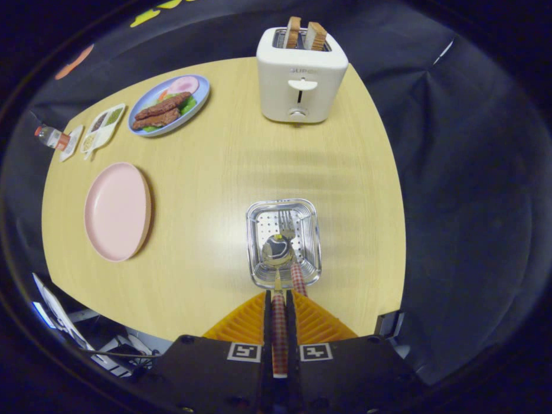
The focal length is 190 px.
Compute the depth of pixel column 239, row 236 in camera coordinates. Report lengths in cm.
That's 29.4 cm.
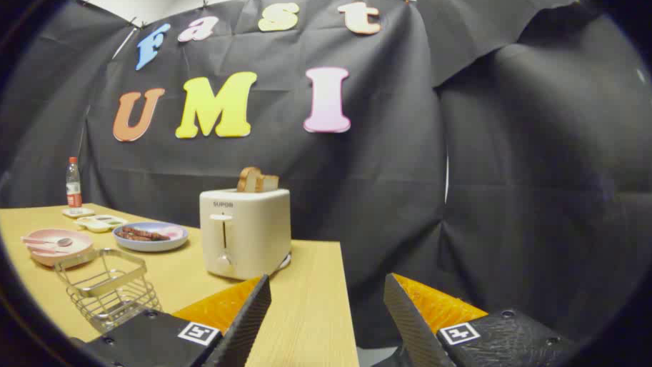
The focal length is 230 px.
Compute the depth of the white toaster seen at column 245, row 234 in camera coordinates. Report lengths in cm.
That's 32.4 cm.
